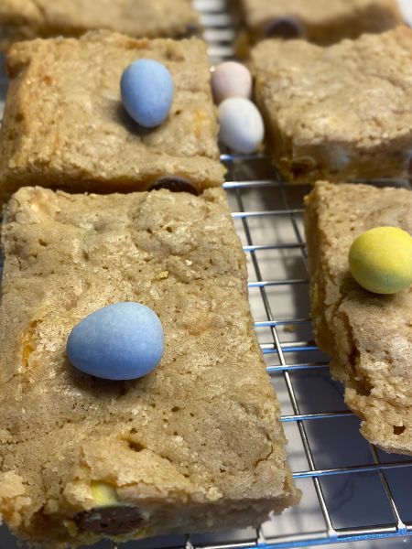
Operator: The speckled candy egg seen at column 117, row 342 and the spot at pixel column 352, row 48: how much farther off is the second one? I need it in mm. Answer in a sentence.
Robot: The camera's distance to the spot at pixel column 352, row 48 is greater than its distance to the speckled candy egg seen at column 117, row 342 by 112 mm.
Operator: Does the white candy egg seen at column 241, row 124 appear closer to the camera than the spot at pixel column 56, row 419 in this picture? Yes or no?
Robot: No.
Operator: What distance is the spot at pixel column 213, row 199 from the camera at? I need it in mm. Answer in a sentence.
Robot: The depth at the spot at pixel column 213, row 199 is 264 mm.
Operator: Where along the depth axis is the spot at pixel column 384, row 294, counting from the camera? I need it in mm. Answer in a sentence.
Robot: The spot at pixel column 384, row 294 is at a depth of 245 mm.
Operator: Estimate how far the spot at pixel column 213, row 199 lies from the speckled candy egg seen at column 117, row 342 in the physical scene. I need it in mm. Answer in a sentence.
Robot: The actual distance between the speckled candy egg seen at column 117, row 342 and the spot at pixel column 213, row 199 is close to 71 mm.
Operator: Let me check the distance from the spot at pixel column 56, row 419 to the white candy egg seen at column 241, row 124. I need it in mm. Answer in a sentence.
Robot: A straight line from the spot at pixel column 56, row 419 to the white candy egg seen at column 241, row 124 would be 128 mm long.
